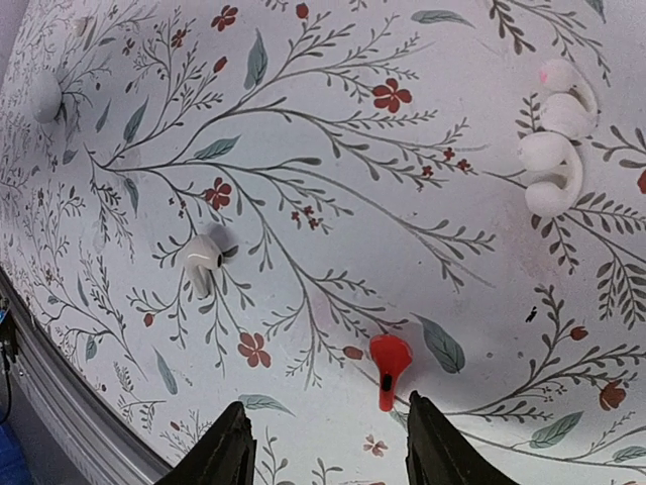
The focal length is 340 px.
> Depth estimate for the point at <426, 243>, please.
118 millimetres
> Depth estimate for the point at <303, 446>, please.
143 millimetres
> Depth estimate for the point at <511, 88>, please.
101 millimetres
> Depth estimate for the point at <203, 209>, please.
159 millimetres
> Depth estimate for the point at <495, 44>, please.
102 millimetres
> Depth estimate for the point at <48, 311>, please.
255 millimetres
